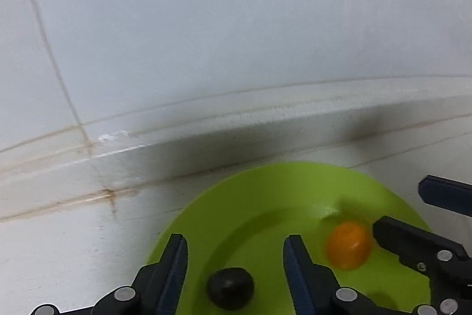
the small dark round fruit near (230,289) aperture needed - 0.028 metres.
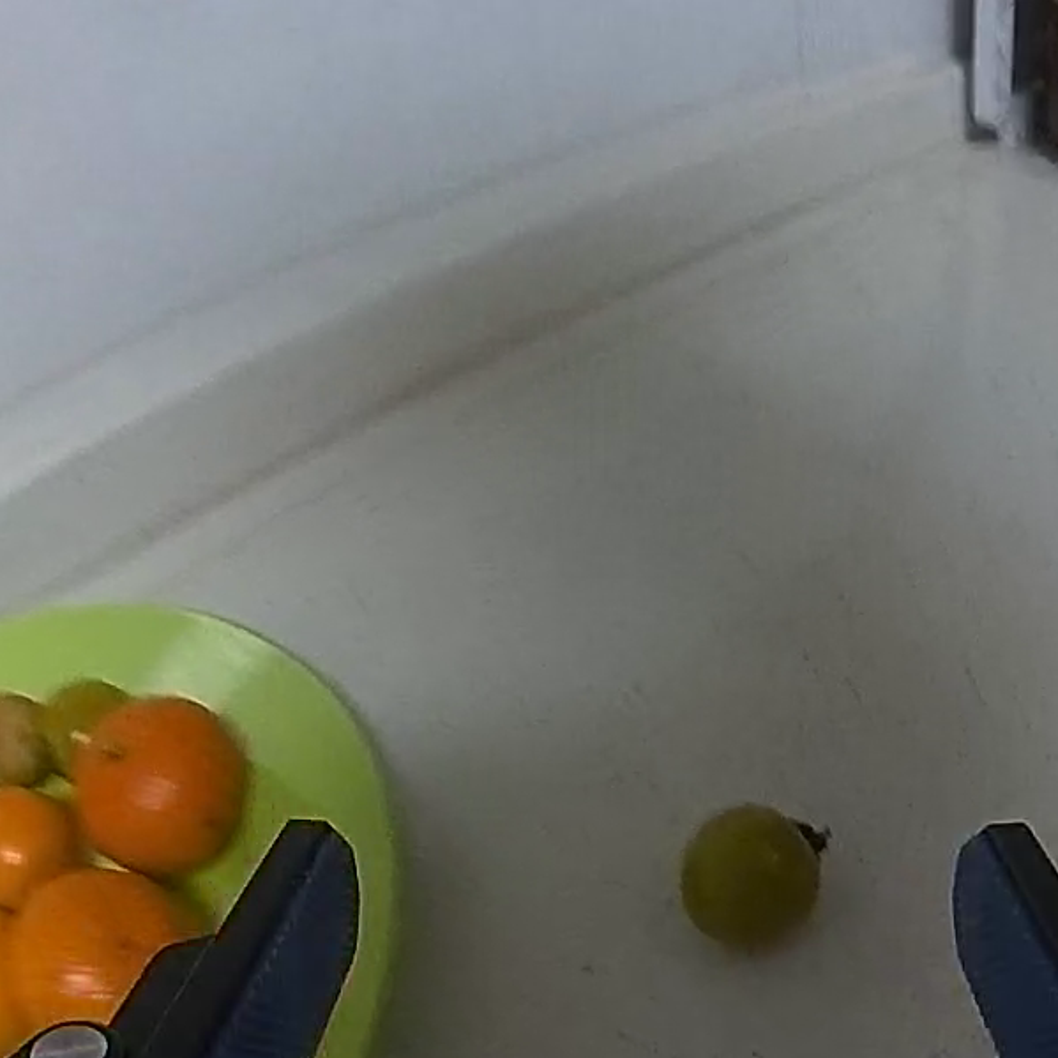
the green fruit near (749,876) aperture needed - 0.028 metres.
